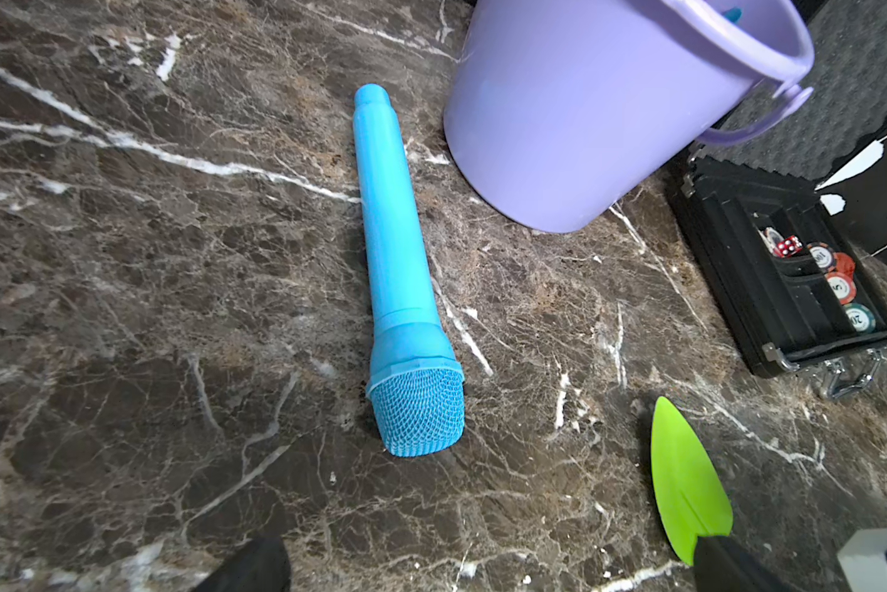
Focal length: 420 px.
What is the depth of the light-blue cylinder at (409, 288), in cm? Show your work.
Real size ≈ 18.5 cm
Opposite edges: (403, 144), (418, 456)
Size in pixels = √((418 - 403)² + (456 - 144)²) = 312 px
Distance from the camera = focal length · real size / size in pixels = 420 · 18.5 / 312 = 24.9 cm
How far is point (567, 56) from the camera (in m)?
0.217
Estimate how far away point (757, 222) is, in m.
0.521
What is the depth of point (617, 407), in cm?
30.5
